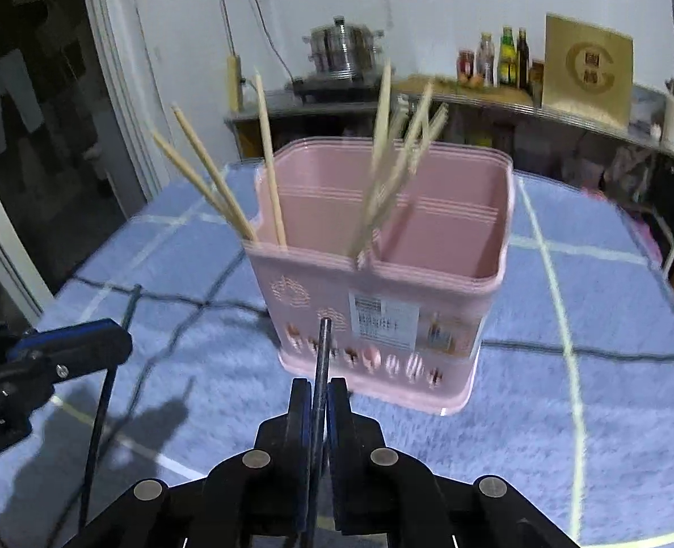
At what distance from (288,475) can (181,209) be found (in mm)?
520

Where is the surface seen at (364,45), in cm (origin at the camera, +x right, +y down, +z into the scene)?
(11.2, -83.7, 107.3)

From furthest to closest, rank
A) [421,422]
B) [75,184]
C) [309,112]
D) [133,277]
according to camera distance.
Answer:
[75,184], [309,112], [133,277], [421,422]

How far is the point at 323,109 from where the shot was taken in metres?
1.071

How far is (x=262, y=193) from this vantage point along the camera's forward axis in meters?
0.214

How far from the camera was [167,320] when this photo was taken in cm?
30.9

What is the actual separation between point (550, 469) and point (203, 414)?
0.801ft

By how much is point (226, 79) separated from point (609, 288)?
1363 millimetres

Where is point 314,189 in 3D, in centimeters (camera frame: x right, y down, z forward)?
(-1.6, -6.3, 25.2)

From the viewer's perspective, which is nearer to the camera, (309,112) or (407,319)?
(407,319)

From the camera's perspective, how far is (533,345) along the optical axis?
0.243 metres

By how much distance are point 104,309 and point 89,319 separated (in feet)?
0.073

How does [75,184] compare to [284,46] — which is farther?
[75,184]

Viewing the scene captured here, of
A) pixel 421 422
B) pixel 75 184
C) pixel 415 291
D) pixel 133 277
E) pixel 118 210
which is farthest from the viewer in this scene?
pixel 75 184

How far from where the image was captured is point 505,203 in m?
0.165

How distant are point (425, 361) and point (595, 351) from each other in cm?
16.6

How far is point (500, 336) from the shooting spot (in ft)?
0.841

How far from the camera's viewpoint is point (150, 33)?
2.669 ft

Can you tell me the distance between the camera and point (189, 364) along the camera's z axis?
26.4 cm

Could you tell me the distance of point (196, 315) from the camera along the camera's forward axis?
1.023 ft

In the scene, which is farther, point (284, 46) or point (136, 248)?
point (284, 46)

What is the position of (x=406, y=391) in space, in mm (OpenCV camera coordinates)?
(47, 78, 221)

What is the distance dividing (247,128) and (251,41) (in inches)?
16.24
